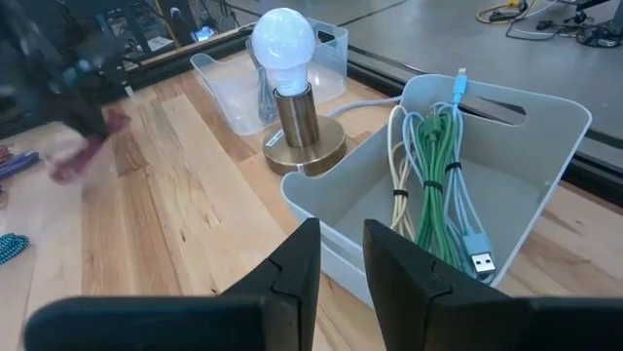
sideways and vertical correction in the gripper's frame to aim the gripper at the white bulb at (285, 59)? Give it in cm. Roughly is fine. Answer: 3 left / 5 up
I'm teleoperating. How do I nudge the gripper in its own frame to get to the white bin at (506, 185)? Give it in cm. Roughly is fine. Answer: 16 right / 5 down / 17 forward
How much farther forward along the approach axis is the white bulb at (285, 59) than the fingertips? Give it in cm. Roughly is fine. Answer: 20
